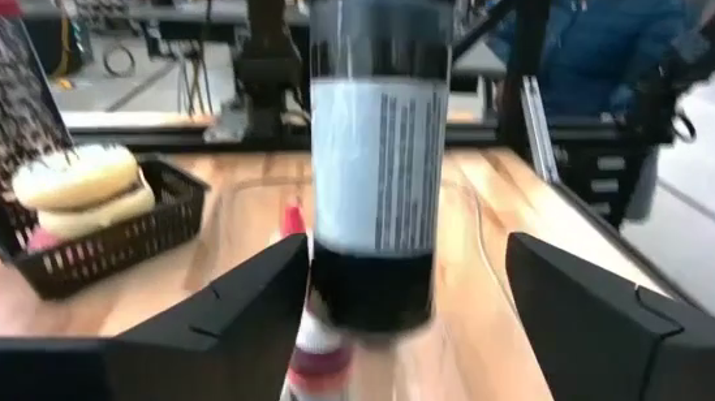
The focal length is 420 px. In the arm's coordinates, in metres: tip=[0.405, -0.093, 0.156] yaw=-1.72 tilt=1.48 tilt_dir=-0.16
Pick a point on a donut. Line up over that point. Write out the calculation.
Donut: pixel (74, 177)
Where the gripper would land: (411, 247)
Offset right in the picture ≈ -0.230 m
Offset up in the picture ≈ 0.193 m
Picture right, in the arm's axes = (cos(yaw), sin(yaw)) = (cos(-1.72), sin(-1.72)) = (-0.149, -0.989)
Picture up, in the arm's axes = (-sin(yaw), cos(yaw)) = (0.989, -0.149)
Move = offset right × picture right + offset up × picture up = -0.230 × (-0.149, -0.989) + 0.193 × (0.989, -0.149) = (0.225, 0.199) m
New position = tip + move = (0.405, -0.093) + (0.225, 0.199) = (0.630, 0.106) m
Length of the move = √(0.225² + 0.199²) = 0.300 m
Lined up before the move (within 0.02 m)? 0.300 ≥ 0.02, so no
